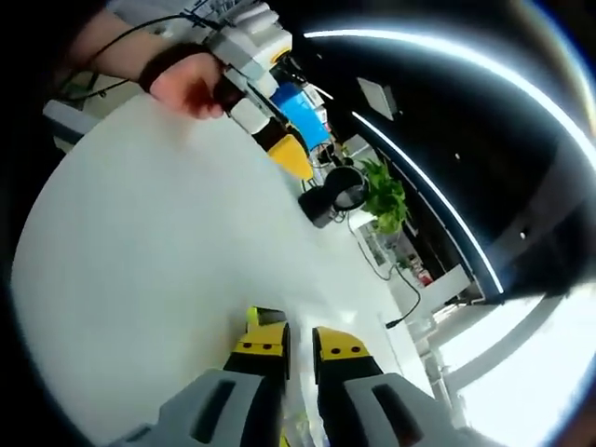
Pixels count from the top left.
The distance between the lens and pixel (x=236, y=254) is 151 millimetres.
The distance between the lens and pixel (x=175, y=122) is 158 millimetres.
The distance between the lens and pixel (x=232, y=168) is 226 millimetres.
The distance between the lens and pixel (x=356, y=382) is 54 millimetres.
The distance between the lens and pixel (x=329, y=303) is 246 millimetres.
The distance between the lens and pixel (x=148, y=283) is 73 millimetres.
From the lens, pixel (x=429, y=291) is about 4134 millimetres away.
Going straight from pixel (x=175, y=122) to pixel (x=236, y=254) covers 167 millimetres.
